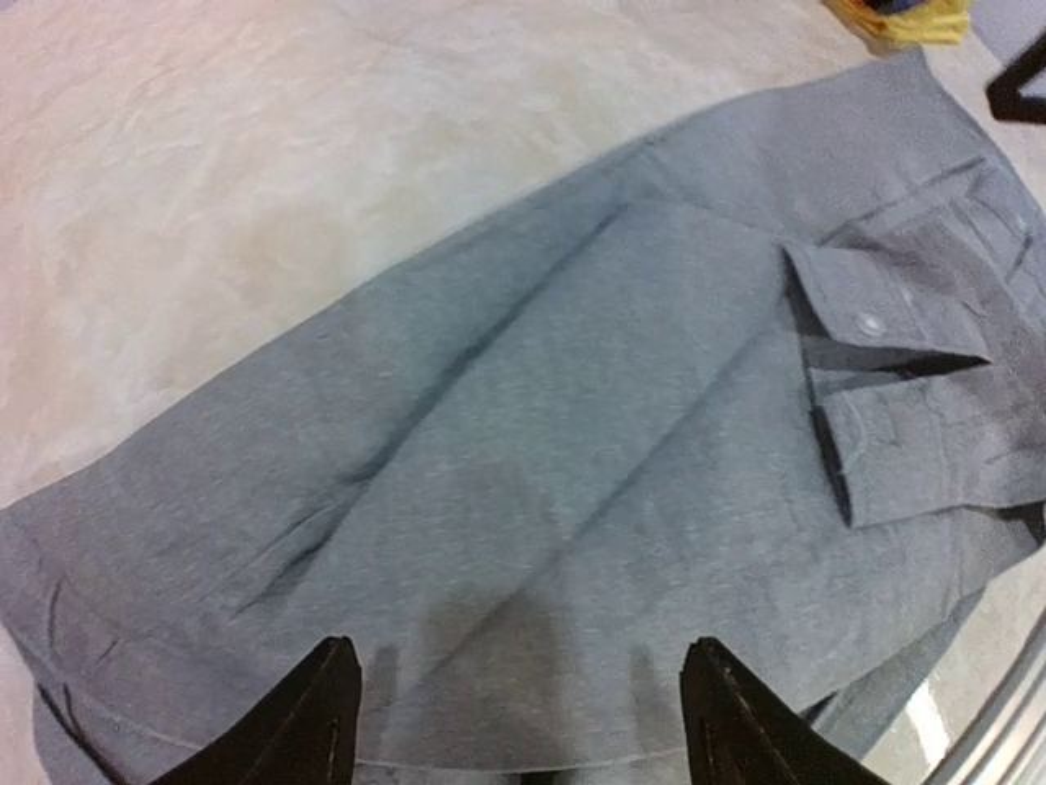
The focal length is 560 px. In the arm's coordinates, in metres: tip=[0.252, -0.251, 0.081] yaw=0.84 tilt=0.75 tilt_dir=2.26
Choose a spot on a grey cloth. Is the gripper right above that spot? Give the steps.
Grey cloth: pixel (525, 470)
Where the gripper would land: (495, 635)
Error right in the picture ≈ 0.008 m
Error up in the picture ≈ 0.046 m
Picture right, in the arm's axes = (cos(yaw), sin(yaw)) = (cos(0.84), sin(0.84)) = (0.667, 0.745)
Picture up, in the arm's axes = (-sin(yaw), cos(yaw)) = (-0.745, 0.667)
Move = error right * picture right + error up * picture up = 0.008 * (0.667, 0.745) + 0.046 * (-0.745, 0.667) = (-0.029, 0.037) m
Target = tip + move = (0.252, -0.251) + (-0.029, 0.037) = (0.223, -0.214) m
Distance to move = sqrt((-0.029)^2 + 0.037^2) = 0.047 m
Lined up (within 0.02 m)? 0.047 >= 0.02, so no
